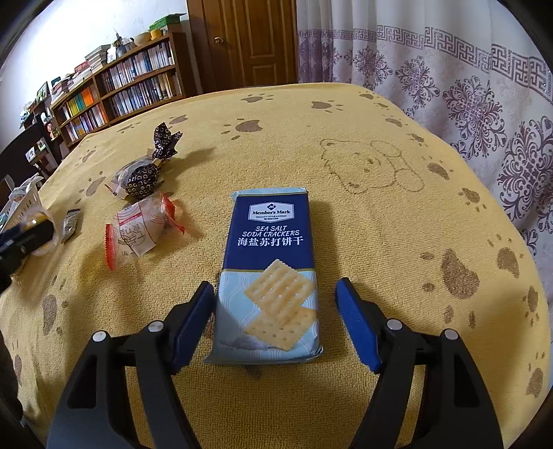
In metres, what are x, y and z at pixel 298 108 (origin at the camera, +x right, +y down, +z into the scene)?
(0.039, -0.196, 0.309)

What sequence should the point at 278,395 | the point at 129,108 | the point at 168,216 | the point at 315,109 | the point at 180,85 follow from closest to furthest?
1. the point at 278,395
2. the point at 168,216
3. the point at 315,109
4. the point at 180,85
5. the point at 129,108

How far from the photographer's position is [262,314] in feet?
0.328

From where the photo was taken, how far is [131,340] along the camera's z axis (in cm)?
6.4

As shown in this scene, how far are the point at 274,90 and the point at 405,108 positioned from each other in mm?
395

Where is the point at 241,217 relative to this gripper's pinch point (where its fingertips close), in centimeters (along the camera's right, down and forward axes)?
(-2.3, -4.4, 1.1)

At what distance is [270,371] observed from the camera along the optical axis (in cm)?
9.3

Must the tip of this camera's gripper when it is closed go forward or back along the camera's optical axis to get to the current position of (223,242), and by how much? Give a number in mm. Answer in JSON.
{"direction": "forward", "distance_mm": 19}

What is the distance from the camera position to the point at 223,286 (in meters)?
0.110

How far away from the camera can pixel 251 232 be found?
0.132 metres

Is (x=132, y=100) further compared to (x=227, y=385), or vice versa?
(x=132, y=100)

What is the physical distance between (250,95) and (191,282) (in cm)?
39.9

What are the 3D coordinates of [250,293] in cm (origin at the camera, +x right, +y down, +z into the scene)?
(-1.3, 3.5, 10.7)

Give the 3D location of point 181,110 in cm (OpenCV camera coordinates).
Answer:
(-19.7, -24.7, 36.8)

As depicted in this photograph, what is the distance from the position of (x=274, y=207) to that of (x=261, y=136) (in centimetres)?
14.4

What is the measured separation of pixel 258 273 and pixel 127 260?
0.115 m

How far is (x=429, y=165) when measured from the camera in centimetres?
19.7

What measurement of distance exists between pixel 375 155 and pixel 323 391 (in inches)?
8.83

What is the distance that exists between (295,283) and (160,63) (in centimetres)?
176.3

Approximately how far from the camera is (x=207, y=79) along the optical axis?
1333mm

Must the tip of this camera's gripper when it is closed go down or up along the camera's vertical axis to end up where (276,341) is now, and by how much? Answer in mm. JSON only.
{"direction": "down", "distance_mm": 18}

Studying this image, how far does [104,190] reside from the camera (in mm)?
215

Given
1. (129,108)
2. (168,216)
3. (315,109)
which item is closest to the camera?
(168,216)

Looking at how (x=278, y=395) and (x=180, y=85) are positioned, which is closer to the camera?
(x=278, y=395)

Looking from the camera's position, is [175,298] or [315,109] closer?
[175,298]

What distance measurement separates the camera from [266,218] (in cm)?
13.8

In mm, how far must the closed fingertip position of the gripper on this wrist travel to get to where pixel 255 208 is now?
54
